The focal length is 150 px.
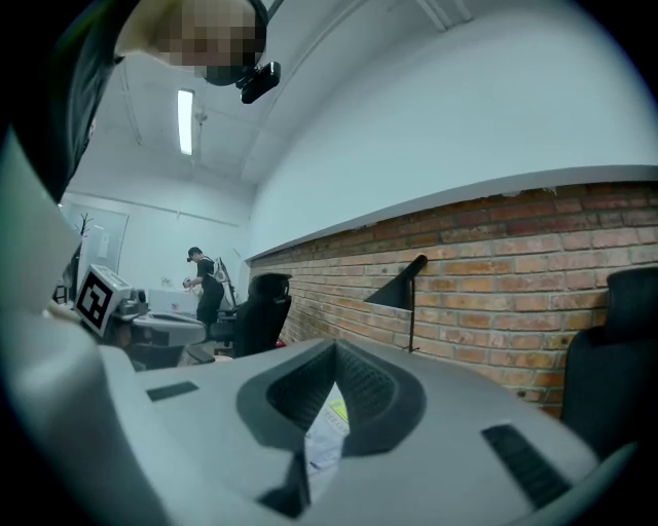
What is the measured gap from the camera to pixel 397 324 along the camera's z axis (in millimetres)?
605

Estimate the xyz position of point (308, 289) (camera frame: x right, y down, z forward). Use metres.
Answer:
(-0.178, 0.208, 1.158)

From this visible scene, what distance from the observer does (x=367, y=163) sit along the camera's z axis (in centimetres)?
67.7

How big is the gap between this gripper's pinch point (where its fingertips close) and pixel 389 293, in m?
0.35

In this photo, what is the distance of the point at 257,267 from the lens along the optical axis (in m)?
2.47

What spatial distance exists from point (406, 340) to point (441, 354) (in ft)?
0.49

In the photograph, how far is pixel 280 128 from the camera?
175.1 centimetres

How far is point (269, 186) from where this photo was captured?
2.18 m

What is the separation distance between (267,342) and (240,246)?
9.046ft

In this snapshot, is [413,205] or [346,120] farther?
[346,120]

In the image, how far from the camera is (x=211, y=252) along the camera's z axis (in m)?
2.65

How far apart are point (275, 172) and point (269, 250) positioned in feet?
4.55

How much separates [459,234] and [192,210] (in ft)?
12.90

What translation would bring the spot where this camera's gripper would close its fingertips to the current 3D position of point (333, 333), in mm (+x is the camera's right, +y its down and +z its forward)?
(14, 377, 777)

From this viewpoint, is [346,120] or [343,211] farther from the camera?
[346,120]

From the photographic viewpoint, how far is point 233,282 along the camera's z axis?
2870mm

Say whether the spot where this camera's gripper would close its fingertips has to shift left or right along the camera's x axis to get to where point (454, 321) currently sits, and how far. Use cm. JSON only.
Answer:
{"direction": "right", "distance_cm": 43.3}

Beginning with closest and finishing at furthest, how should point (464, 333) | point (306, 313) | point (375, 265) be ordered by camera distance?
point (464, 333)
point (375, 265)
point (306, 313)

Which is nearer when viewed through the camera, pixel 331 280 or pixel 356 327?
pixel 356 327

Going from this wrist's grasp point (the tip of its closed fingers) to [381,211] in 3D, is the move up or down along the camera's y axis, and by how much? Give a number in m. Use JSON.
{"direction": "up", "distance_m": 0.260}

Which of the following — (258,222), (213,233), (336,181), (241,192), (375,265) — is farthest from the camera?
(241,192)

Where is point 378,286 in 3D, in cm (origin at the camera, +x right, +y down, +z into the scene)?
(21.8, 11.4, 70.7)

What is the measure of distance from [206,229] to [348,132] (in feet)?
10.46

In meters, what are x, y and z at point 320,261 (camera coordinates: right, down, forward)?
(-0.086, -0.003, 1.097)

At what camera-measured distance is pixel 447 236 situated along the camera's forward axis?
1.646 feet

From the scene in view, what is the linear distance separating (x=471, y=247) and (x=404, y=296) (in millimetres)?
319

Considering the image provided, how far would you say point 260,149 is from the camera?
2.12m
